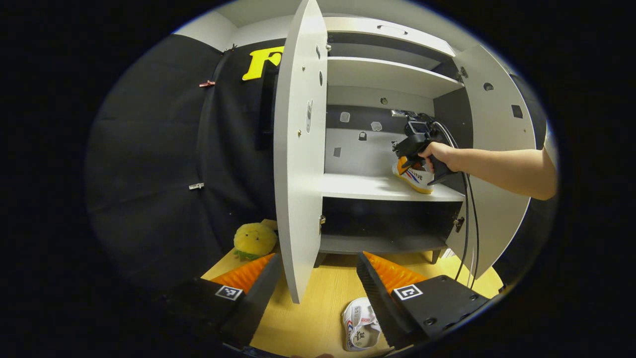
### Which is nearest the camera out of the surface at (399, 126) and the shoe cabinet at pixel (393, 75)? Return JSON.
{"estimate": "shoe cabinet at pixel (393, 75)"}

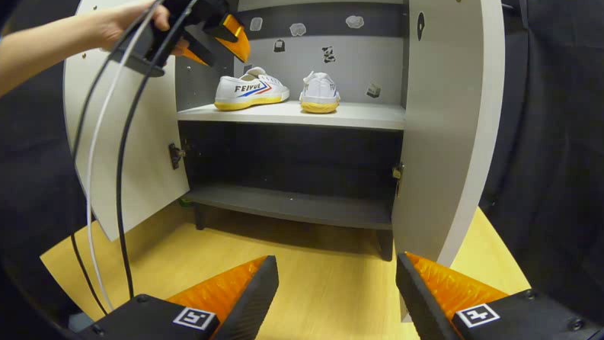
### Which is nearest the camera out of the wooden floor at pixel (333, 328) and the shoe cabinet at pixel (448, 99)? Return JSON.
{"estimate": "shoe cabinet"}

